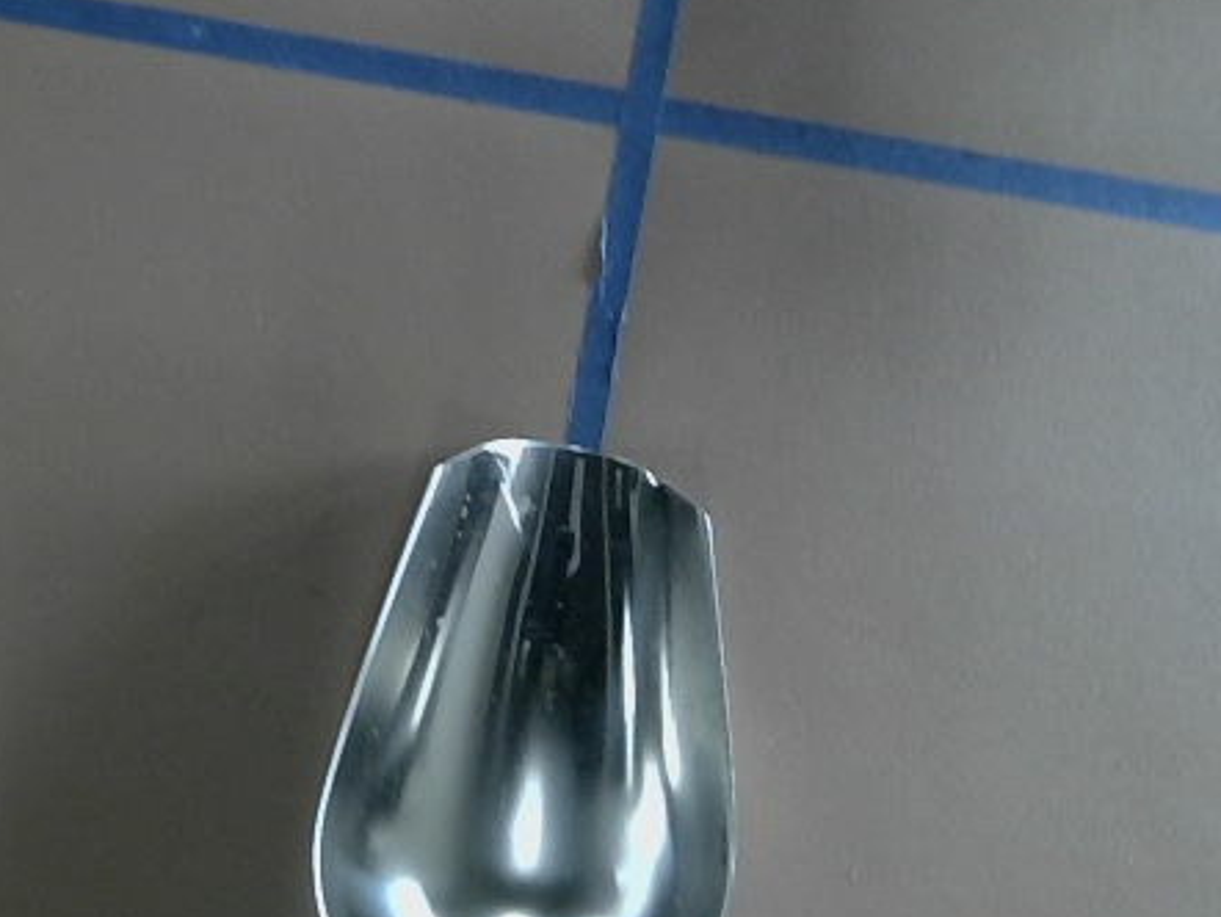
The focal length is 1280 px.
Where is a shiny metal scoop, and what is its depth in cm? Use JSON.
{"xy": [529, 799], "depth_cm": 31.0}
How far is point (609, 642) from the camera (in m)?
0.314
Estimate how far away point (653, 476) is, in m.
0.330
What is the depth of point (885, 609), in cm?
33.6
